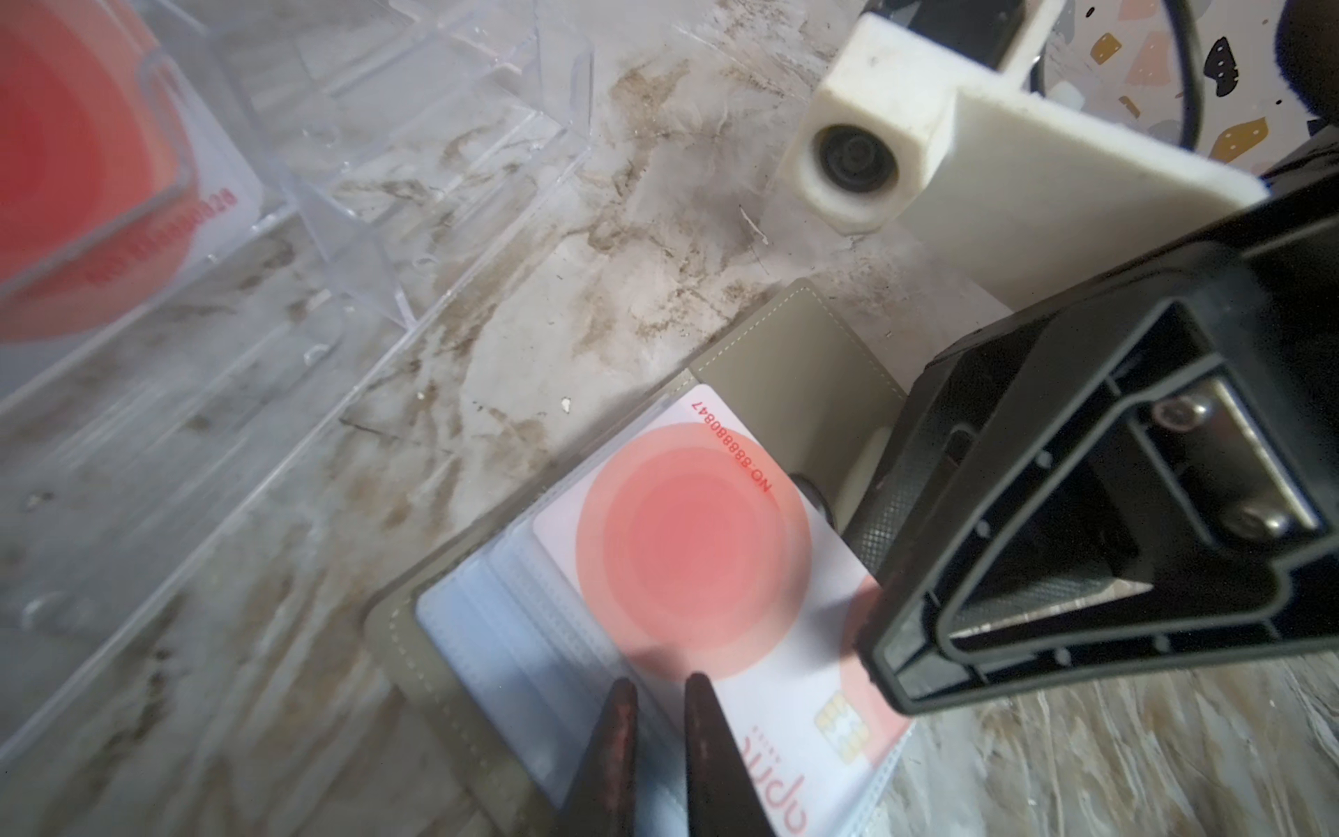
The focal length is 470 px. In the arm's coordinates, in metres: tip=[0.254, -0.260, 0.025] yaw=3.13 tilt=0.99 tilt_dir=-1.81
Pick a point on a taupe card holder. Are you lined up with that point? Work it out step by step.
Taupe card holder: pixel (790, 347)
Where the gripper would land if lowered straight down: (661, 701)
Offset right in the picture: about 0.052 m
Offset up in the picture: about 0.105 m
Picture right, in the arm's axes = (cos(yaw), sin(yaw)) = (cos(3.13), sin(3.13)) = (-1.000, 0.012)
Picture up, in the arm's axes = (-sin(yaw), cos(yaw)) = (-0.012, -1.000)
Move = offset right * picture right + offset up * picture up = 0.052 * (-1.000, 0.012) + 0.105 * (-0.012, -1.000) = (-0.053, -0.104) m
Target = tip + move = (0.254, -0.260) + (-0.053, -0.104) = (0.201, -0.364) m
Length of the move = sqrt((-0.053)^2 + (-0.104)^2) = 0.117 m
Lined up (within 0.02 m)? 0.117 >= 0.02, so no
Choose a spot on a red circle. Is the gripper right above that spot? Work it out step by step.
Red circle: pixel (696, 552)
Where the gripper would land if lowered straight down: (661, 701)
Offset right in the picture: about 0.006 m
Offset up in the picture: about 0.028 m
Picture right, in the arm's axes = (cos(yaw), sin(yaw)) = (cos(3.13), sin(3.13)) = (-1.000, 0.012)
Picture up, in the arm's axes = (-sin(yaw), cos(yaw)) = (-0.012, -1.000)
Move = offset right * picture right + offset up * picture up = 0.006 * (-1.000, 0.012) + 0.028 * (-0.012, -1.000) = (-0.006, -0.028) m
Target = tip + move = (0.254, -0.260) + (-0.006, -0.028) = (0.248, -0.288) m
Length of the move = sqrt((-0.006)^2 + (-0.028)^2) = 0.029 m
Lined up (within 0.02 m)? 0.029 >= 0.02, so no
